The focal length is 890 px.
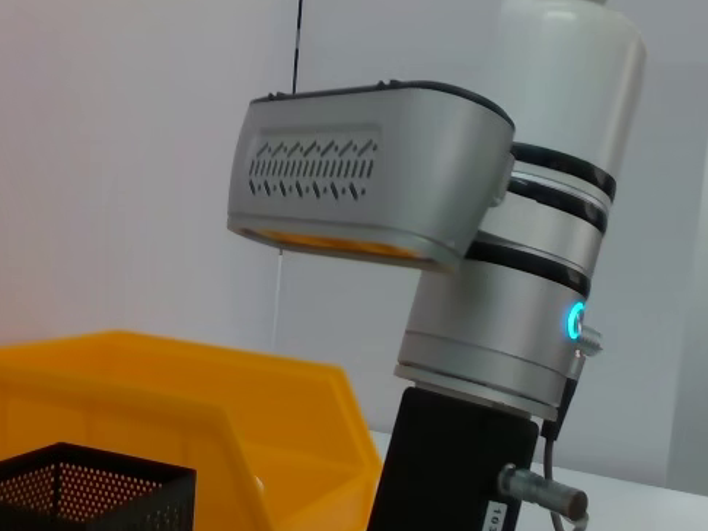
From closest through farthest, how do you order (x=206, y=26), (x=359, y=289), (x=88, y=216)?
(x=88, y=216) < (x=206, y=26) < (x=359, y=289)

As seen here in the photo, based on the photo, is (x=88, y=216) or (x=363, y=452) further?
(x=88, y=216)

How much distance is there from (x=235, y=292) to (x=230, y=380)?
291 millimetres

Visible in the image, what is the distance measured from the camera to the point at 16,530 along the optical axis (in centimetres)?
31.6

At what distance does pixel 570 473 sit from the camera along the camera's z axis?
0.80 metres

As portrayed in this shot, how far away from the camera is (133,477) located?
375 mm

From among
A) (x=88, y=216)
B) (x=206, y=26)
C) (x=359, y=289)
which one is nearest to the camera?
(x=88, y=216)

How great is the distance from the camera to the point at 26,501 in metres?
0.38

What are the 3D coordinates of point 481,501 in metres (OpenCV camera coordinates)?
(0.042, 0.078, 0.290)

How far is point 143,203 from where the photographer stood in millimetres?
720

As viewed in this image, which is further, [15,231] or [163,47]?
[163,47]

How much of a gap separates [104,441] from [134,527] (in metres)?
0.16

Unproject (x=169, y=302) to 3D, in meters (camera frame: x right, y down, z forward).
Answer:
(-0.160, 0.032, 0.770)

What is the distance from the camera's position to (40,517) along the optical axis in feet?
1.02

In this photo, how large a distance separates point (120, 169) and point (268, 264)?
260mm

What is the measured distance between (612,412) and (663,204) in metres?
0.20

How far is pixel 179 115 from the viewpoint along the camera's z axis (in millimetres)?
752

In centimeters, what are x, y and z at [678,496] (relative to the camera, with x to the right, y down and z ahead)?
(27.4, 19.6, 75.2)

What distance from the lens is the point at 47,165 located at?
62.1cm

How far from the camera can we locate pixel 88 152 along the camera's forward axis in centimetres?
65.6

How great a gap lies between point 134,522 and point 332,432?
237 mm

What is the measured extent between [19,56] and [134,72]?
0.385 ft

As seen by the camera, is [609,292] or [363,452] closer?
[363,452]
